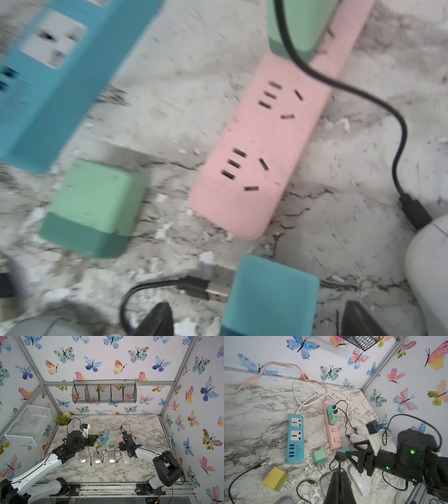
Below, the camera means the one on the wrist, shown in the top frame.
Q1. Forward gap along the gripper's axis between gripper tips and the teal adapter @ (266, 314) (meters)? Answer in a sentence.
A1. The forward offset of the teal adapter @ (266, 314) from the gripper's fingertips along the tool axis is 0.018 meters.

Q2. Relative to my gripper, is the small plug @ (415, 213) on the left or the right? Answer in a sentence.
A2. For alignment with the small plug @ (415, 213), the direction of travel is right.

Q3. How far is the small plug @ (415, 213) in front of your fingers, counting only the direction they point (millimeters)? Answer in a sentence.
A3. The gripper's remaining advance to be level with the small plug @ (415, 213) is 59 millimeters.

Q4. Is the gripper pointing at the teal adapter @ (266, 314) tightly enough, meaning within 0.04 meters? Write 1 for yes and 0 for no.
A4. 1

